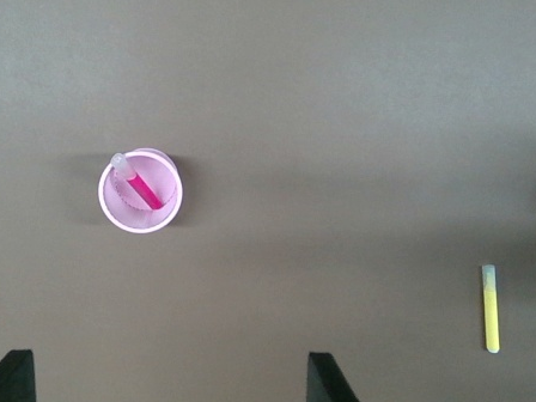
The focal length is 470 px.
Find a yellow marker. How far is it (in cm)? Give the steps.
Location: (488, 269)
Edges: (488, 264), (493, 352)
Apparent size = sqrt((493 - 488)^2 + (352 - 264)^2) = 88 px
True size ≈ 13.0 cm
Distance = focal length * true size / apparent size = 470 * 13.0 / 88 = 69.4 cm
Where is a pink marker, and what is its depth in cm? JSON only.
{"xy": [123, 170], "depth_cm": 49.3}
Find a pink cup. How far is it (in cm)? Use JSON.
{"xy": [123, 207], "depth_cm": 57.8}
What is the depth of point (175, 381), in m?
0.65
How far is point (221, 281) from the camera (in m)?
0.63
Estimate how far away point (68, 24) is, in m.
0.56
